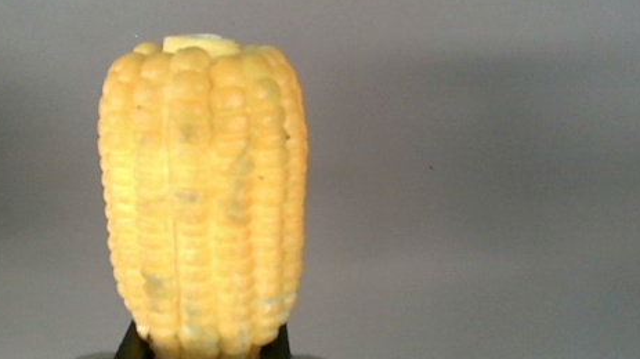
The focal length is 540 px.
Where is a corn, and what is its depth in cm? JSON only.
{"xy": [201, 113], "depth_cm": 10.9}
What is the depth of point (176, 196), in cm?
11.2
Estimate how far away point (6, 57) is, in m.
0.456
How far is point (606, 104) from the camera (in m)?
0.440
